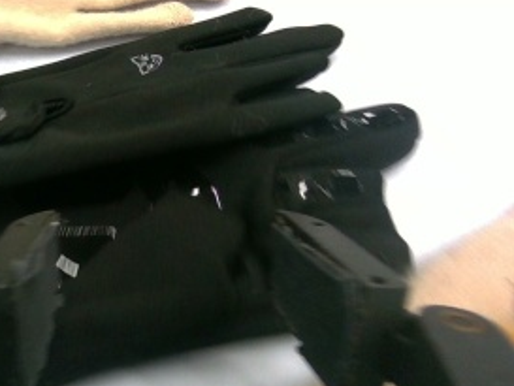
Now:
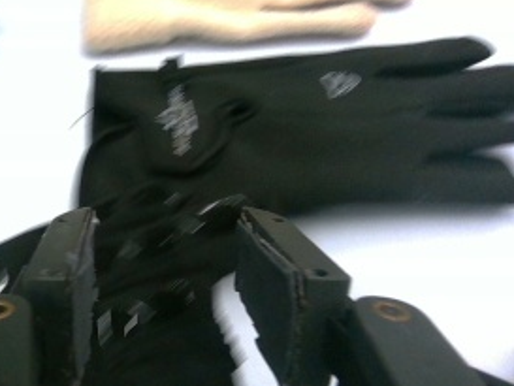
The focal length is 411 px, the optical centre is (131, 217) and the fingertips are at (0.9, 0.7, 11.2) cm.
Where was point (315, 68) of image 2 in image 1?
[125, 53]
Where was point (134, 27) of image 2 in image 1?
out of view
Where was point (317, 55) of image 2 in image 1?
[126, 43]
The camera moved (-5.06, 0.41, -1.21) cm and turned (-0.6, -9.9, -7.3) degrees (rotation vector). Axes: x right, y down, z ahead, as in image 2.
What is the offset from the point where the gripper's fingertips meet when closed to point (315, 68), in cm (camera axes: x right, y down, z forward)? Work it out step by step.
Same point in image 1: (125, 53)
Lens distortion: small
Without the rotation = (125, 53) rotated by (0.6, 9.9, 7.3) degrees = (218, 50)
Shift in x = 218 - 315 = -97 px
Pixels from centre = 218 - 131 = 87 px
Depth = (focal length * move right - pixels from centre * move ahead) / shift = (411 * (-5.06) - 87 * (-1.21)) / (-97) = (-2079.66 - (-105.27)) / (-97) = -1974.39 / (-97) = 20.4 cm
Right of the camera = (x - centre x) * depth / focal length = (315 - 131) * 20.4 / 411 = 9.1 cm
Down from the camera = (y - centre y) * depth / focal length = (68 - 217) * 20.4 / 411 = -7.4 cm
From the fingertips = (right, down, depth) - fingertips = (9.1, -7.4, 20.4) - (0.9, 0.7, 11.2) = (8.2, -8.1, 9.2) cm
Between the fingers? no
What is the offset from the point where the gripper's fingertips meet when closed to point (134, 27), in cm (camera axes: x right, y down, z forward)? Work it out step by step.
Same point in image 1: out of view, so can't triangulate
Estimated depth ~ 22.7 cm
Right of the camera = (x - centre x) * depth / focal length = (134 - 131) * 22.7 / 411 = 0.2 cm
Down from the camera = (y - centre y) * depth / focal length = (27 - 217) * 22.7 / 411 = -10.5 cm
From the fingertips = (right, down, depth) - fingertips = (0.2, -10.5, 22.7) - (0.9, 0.7, 11.2) = (-0.7, -11.2, 11.5) cm
Between the fingers? no
